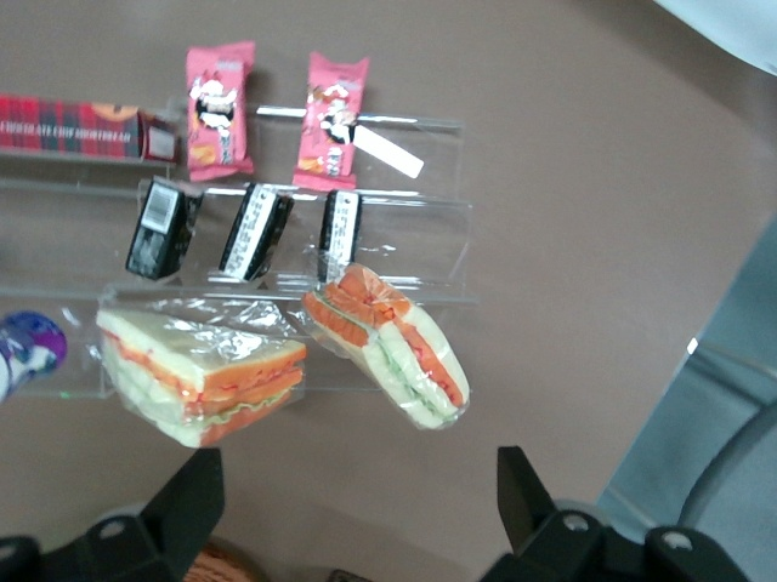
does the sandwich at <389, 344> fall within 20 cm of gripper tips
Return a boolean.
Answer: true
